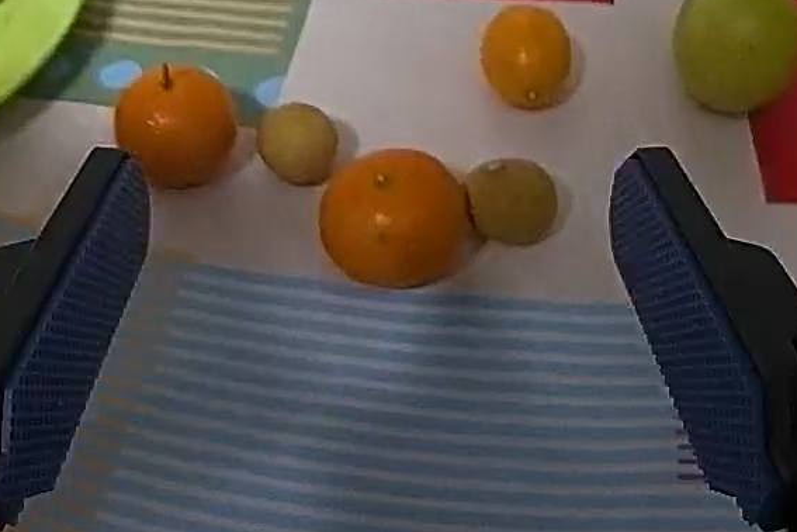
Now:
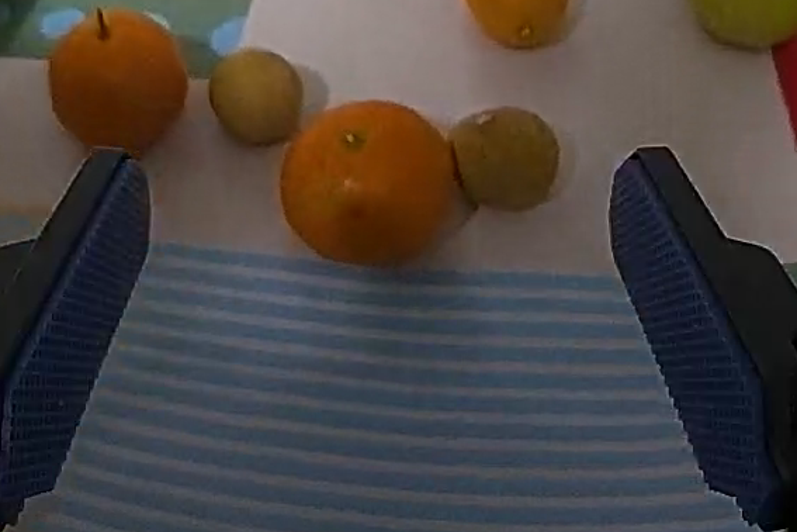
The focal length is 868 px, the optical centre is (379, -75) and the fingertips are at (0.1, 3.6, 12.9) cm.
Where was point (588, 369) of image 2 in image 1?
[588, 380]
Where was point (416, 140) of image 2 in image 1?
[435, 182]
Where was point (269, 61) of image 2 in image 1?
[309, 113]
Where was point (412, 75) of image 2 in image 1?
[433, 129]
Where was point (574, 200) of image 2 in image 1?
[573, 238]
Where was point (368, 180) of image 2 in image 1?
[394, 215]
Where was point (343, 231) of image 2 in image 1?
[371, 257]
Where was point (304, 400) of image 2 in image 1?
[329, 400]
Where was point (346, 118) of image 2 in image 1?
[375, 163]
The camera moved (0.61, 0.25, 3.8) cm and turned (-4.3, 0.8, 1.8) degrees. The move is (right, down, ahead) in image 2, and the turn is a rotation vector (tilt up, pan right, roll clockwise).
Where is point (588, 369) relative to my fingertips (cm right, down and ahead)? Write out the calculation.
Match in image 1: (588, 380)
Lens distortion: too large to triangulate
Estimated depth ≈ 17.8 cm
Right of the camera ≈ 4.8 cm
Down from the camera ≈ 10.3 cm
Offset = (right, down, depth) − fingertips = (4.8, 10.3, 17.8) − (0.1, 3.6, 12.9) = (4.7, 6.7, 4.9) cm
Would the fingertips close on that exact spot? no
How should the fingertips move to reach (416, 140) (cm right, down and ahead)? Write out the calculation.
Match in image 1: (435, 182)
Lens distortion: too large to triangulate
Estimated depth ≈ 19.9 cm
Right of the camera = (x − centre x) × depth ÷ focal length = (416 − 379) × 19.9 ÷ 868 = 0.8 cm
Down from the camera = (y − centre y) × depth ÷ focal length = (140 − (-75)) × 19.9 ÷ 868 = 4.9 cm
Offset = (right, down, depth) − fingertips = (0.8, 4.9, 19.9) − (0.1, 3.6, 12.9) = (0.7, 1.3, 7.0) cm
Would the fingertips close on that exact spot? no
